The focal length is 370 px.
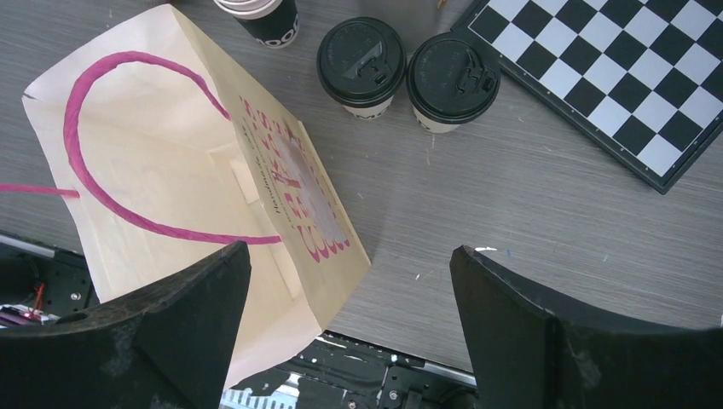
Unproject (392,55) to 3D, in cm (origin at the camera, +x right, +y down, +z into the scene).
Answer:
(3.4, -14.7, 35.3)

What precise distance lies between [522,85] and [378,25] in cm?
19.9

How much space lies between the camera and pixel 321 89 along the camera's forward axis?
48.2 cm

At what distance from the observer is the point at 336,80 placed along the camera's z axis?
0.359 meters

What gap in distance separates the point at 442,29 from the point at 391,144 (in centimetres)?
16.1

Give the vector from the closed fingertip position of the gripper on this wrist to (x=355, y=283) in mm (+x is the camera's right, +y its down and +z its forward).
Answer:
(1, 49, 183)

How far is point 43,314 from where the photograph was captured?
1.644ft

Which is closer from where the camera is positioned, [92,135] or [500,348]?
[500,348]

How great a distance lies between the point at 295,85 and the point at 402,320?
0.334 meters

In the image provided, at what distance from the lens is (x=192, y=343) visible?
9.8 cm

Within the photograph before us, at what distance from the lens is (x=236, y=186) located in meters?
0.478

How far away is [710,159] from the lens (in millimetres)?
434

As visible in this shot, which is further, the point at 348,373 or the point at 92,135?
the point at 348,373

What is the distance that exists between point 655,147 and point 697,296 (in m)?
0.185

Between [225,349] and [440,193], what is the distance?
379 mm

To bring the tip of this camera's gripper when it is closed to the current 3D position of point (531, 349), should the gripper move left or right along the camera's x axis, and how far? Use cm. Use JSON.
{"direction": "right", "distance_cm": 4.3}

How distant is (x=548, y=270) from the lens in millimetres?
450

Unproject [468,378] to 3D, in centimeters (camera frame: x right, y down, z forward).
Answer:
(13.8, 21.0, 45.4)

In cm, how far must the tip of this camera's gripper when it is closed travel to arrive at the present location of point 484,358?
6.3

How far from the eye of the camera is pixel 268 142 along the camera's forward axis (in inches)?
10.45

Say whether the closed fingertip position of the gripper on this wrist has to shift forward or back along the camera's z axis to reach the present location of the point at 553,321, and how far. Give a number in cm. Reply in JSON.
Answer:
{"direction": "back", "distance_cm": 7.5}

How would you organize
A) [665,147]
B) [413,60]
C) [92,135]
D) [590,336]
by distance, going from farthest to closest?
1. [665,147]
2. [413,60]
3. [92,135]
4. [590,336]

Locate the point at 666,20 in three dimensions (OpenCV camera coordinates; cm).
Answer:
(36.1, -22.1, 42.6)

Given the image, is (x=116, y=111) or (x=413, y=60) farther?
(x=413, y=60)

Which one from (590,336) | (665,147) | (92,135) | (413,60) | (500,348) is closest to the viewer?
(590,336)

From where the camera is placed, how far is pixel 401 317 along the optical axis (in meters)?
0.464

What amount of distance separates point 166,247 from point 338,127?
0.272 m
